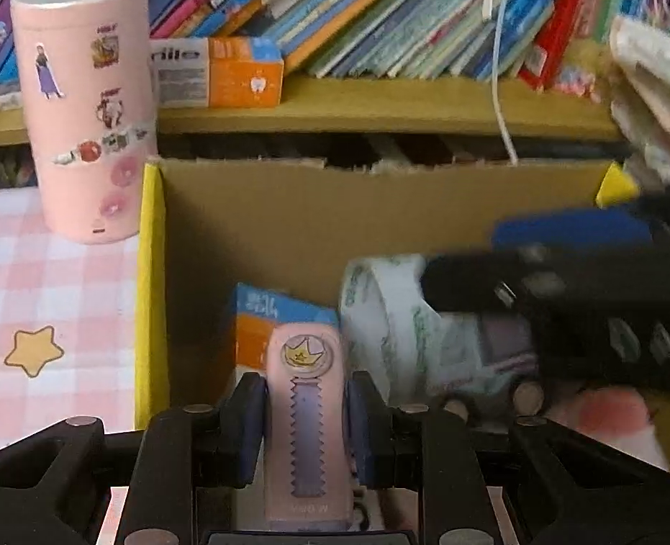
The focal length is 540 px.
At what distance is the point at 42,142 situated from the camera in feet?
0.912

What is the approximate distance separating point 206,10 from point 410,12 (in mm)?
177

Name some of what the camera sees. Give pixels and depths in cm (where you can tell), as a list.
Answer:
- cardboard box (381, 205): 24.3 cm
- blue-and-orange carton (263, 330)

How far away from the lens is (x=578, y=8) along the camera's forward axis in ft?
1.488

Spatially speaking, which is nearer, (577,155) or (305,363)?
(305,363)

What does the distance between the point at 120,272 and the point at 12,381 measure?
99mm

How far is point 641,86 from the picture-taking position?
40.6cm

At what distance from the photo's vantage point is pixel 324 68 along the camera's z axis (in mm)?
449

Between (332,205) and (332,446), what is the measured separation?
5.41 inches

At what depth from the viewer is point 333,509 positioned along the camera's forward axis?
0.367 feet

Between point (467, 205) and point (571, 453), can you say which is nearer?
point (571, 453)

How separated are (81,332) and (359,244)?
0.539 ft

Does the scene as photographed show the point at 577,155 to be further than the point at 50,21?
Yes

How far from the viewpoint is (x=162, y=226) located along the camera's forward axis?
20.4cm

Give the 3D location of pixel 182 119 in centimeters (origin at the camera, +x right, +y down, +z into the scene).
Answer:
(-11.5, -11.5, 38.3)

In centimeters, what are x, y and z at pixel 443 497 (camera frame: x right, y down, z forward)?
(1.6, 3.2, 7.1)

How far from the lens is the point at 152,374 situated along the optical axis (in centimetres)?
14.0

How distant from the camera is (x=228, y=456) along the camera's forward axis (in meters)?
0.093
